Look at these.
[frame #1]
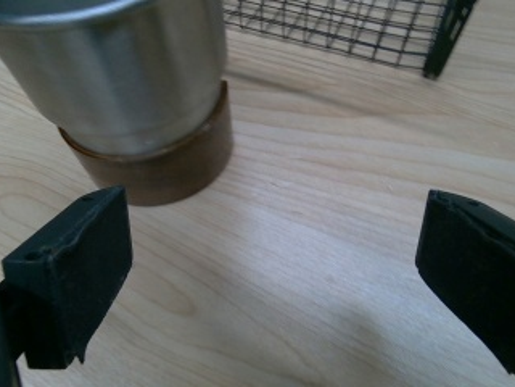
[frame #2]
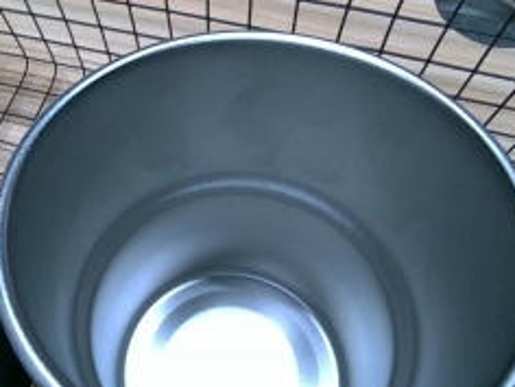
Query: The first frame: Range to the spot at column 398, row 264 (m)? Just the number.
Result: 0.132
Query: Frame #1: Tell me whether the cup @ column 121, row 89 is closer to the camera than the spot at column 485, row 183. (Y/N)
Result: Y
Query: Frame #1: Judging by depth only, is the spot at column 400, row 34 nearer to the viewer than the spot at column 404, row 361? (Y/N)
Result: N
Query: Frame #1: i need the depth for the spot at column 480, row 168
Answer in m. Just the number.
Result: 0.155
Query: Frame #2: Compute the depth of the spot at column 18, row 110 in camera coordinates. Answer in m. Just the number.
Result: 0.179
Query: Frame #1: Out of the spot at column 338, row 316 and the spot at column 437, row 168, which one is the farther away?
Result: spot at column 437, row 168
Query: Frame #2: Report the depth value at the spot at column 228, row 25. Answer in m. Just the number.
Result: 0.204
